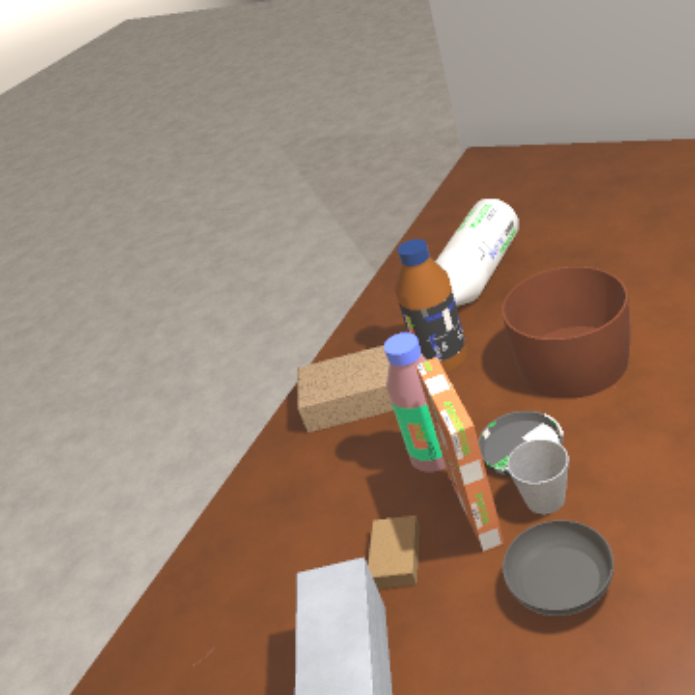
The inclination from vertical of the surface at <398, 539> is 90 degrees.
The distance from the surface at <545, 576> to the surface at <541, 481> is 10 centimeters.
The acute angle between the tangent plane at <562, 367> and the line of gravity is 3 degrees.
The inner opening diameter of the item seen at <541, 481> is 5 centimeters.
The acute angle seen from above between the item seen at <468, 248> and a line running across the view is 62 degrees.
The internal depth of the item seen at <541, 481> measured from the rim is 4 centimeters.
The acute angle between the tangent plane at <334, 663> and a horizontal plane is 0 degrees.
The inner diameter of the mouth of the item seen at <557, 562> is 8 centimeters.
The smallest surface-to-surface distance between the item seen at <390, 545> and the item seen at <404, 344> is 7 centimeters.
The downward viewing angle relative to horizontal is 34 degrees.
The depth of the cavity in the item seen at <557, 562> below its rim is 2 centimeters.
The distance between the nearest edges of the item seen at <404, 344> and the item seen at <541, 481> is 8 centimeters.
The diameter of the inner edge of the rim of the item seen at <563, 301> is 12 centimeters.
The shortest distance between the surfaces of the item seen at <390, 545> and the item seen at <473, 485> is 4 centimeters.
